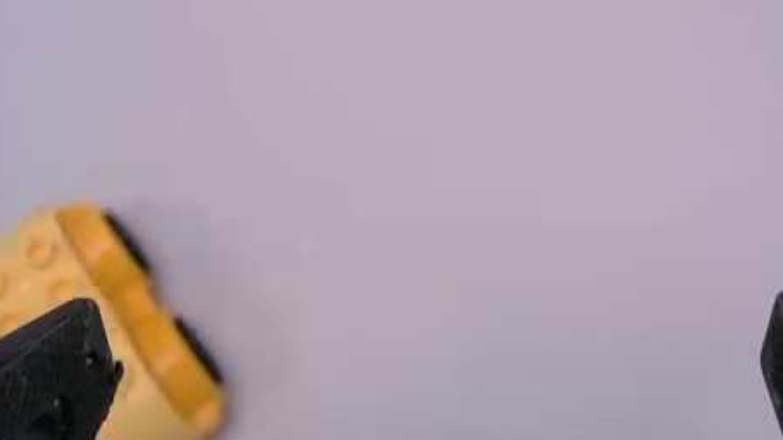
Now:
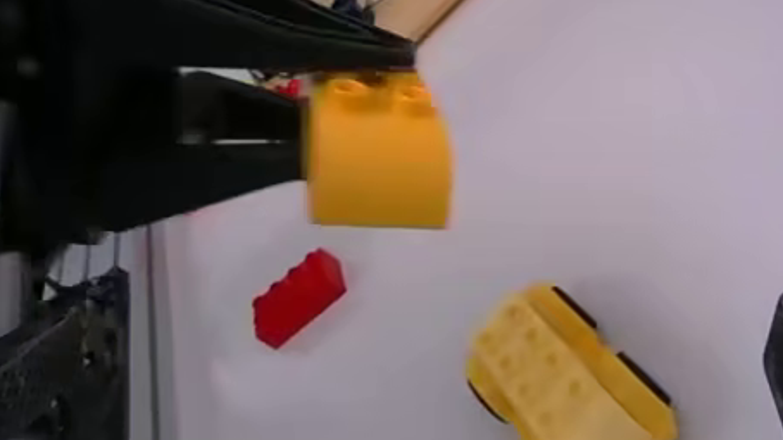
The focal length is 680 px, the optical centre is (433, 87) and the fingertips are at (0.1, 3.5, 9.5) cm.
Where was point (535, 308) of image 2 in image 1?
[70, 240]
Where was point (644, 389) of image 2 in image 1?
[194, 362]
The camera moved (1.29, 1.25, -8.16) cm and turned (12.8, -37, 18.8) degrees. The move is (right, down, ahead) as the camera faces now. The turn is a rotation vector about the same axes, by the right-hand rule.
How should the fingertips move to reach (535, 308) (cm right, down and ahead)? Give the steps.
In image 1: (70, 240)
Lens distortion: small
Corrected for the turn = (70, 240) rotated by (-12.8, 37, -18.8) degrees = (617, 430)
Disparity in y = 430 − 308 = 122 px
Pixels from centre = 430 − 87 = 343 px
Depth = (focal length × move down − pixels from centre × move ahead) ÷ disparity = (680 × 1.25 − 343 × (-8.16)) ÷ 122 = (850 − (-2798.88)) ÷ 122 = 3648.88 ÷ 122 = 29.9 cm
Right of the camera = (x − centre x) × depth ÷ focal length = (535 − 433) × 29.9 ÷ 680 = 4.5 cm
Down from the camera = (y − centre y) × depth ÷ focal length = (308 − 87) × 29.9 ÷ 680 = 9.7 cm
From the fingertips = (right, down, depth) − fingertips = (4.5, 9.7, 29.9) − (0.1, 3.5, 9.5) = (4.4, 6.2, 20.4) cm
Is that point where the fingertips would close? no
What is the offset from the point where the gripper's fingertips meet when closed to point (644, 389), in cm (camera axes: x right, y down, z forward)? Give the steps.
In image 1: (194, 362)
Lens distortion: small
Corrected for the turn = (194, 362) rotated by (-12.8, 37, -18.8) degrees = (793, 572)
Disparity in y = 572 − 389 = 183 px
Pixels from centre = 572 − 87 = 485 px
Depth = (focal length × move down − pixels from centre × move ahead) ÷ disparity = (680 × 1.25 − 485 × (-8.16)) ÷ 183 = (850 − (-3957.6)) ÷ 183 = 4807.6 ÷ 183 = 26.3 cm
Right of the camera = (x − centre x) × depth ÷ focal length = (644 − 433) × 26.3 ÷ 680 = 8.2 cm
Down from the camera = (y − centre y) × depth ÷ focal length = (389 − 87) × 26.3 ÷ 680 = 11.7 cm
From the fingertips = (right, down, depth) − fingertips = (8.2, 11.7, 26.3) − (0.1, 3.5, 9.5) = (8.1, 8.2, 16.8) cm
Is that point where the fingertips would close? no
